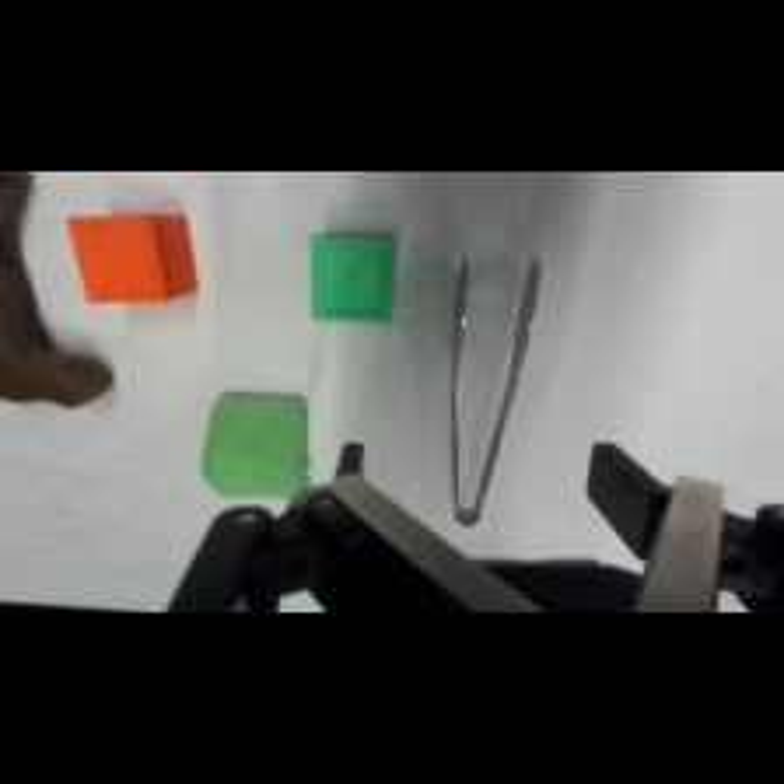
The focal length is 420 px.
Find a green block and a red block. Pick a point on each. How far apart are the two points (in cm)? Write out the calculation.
Green block: at (355, 278), depth ≈ 28.2 cm
Red block: at (131, 257), depth ≈ 28.0 cm
Offset in the image plane ≈ 14.8 cm
Depth offset = 28.2 − 28.0 = 0.2 cm
Distance = √(offset in the image plane² + depth offset²) = √(14.8² + 0.2²) = 14.8 cm
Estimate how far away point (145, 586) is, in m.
0.434
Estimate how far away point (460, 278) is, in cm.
32.6
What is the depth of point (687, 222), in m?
0.311
